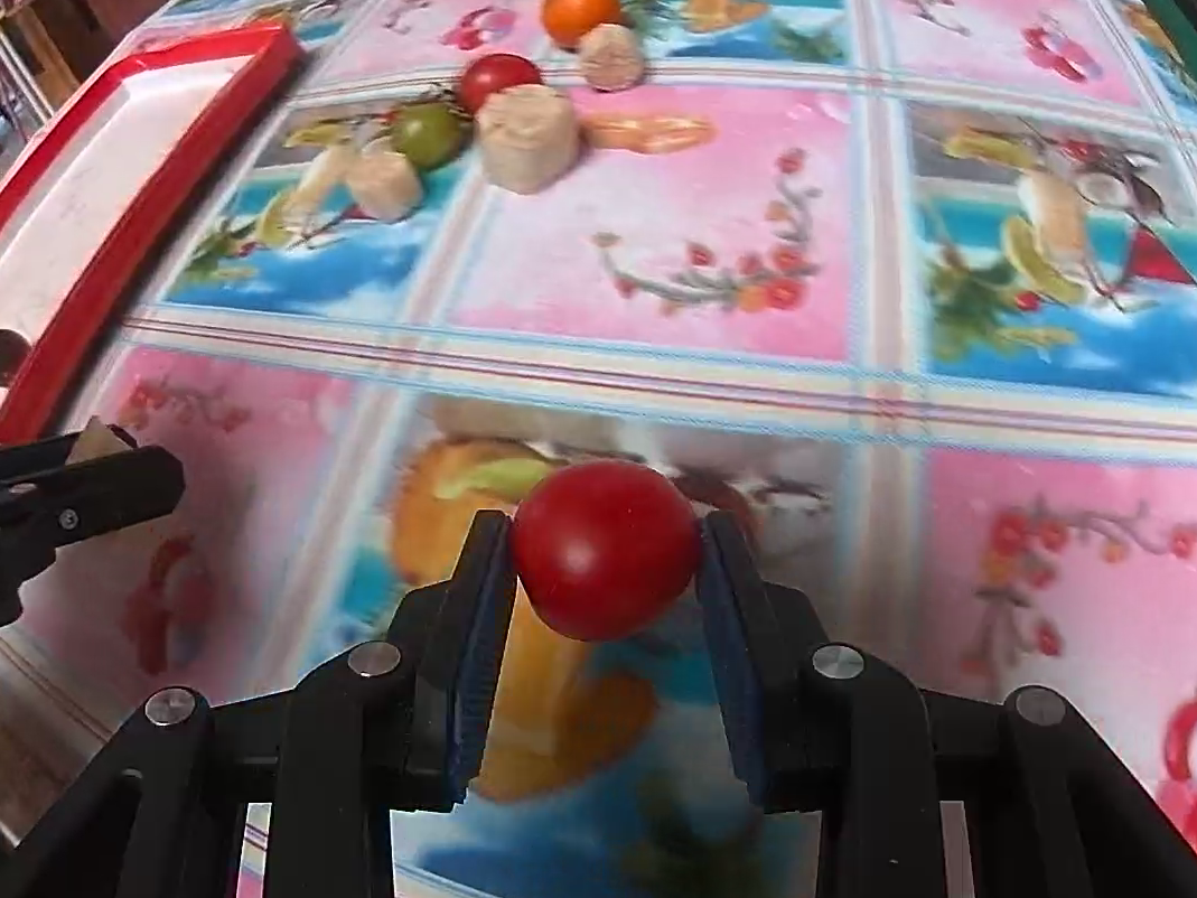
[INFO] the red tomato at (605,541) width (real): 3 cm.
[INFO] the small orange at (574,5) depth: 27 cm.
